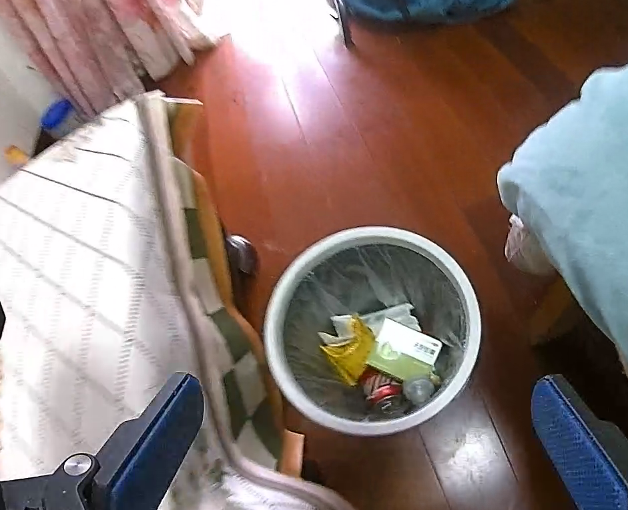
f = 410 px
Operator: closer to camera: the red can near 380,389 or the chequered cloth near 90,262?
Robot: The chequered cloth is the nearer one.
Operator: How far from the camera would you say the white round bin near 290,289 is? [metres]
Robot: The white round bin near 290,289 sits about 0.516 m away.
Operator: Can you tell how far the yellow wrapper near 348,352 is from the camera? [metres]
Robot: Looks like 0.595 m.
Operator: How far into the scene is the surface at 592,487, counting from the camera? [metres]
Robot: About 0.065 m.
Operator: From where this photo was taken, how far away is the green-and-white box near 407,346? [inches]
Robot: 21.1 in or so.
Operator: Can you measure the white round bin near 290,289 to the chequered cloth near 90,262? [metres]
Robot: approx 0.246 m
